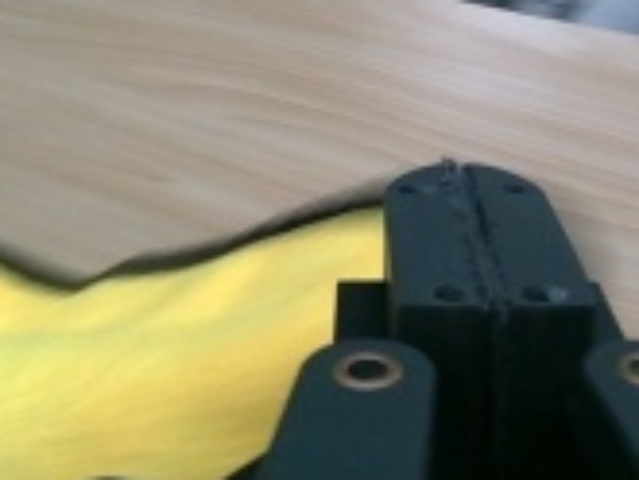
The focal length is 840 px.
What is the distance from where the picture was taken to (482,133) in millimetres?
352

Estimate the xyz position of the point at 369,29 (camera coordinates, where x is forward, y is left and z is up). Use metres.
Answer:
(0.430, -0.027, 0.109)

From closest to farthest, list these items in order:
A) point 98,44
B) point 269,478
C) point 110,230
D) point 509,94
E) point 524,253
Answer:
point 269,478
point 524,253
point 110,230
point 509,94
point 98,44

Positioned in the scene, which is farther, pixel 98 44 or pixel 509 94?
pixel 98 44

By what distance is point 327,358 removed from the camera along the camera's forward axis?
74mm

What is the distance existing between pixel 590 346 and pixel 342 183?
0.870 ft

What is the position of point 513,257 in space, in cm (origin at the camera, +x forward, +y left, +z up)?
(8.5, -2.0, -0.2)

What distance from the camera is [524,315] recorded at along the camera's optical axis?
7.6 cm

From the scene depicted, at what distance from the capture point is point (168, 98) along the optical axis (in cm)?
40.5

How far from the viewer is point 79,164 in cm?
37.3

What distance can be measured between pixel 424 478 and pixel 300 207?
0.899ft

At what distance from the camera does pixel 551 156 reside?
1.097ft

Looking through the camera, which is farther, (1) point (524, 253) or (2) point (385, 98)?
(2) point (385, 98)

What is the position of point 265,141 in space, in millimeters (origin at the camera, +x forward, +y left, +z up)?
(368, 23, 43)

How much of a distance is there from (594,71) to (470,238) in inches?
12.38

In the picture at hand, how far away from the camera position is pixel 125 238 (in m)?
0.332

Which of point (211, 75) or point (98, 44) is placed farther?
point (98, 44)

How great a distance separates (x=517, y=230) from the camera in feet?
0.296

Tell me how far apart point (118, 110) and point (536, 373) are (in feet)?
1.156

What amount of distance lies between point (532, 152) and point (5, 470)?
0.230 metres

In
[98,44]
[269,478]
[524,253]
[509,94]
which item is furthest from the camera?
[98,44]

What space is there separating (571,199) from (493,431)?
0.820 feet

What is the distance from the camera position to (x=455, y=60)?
39.8 centimetres
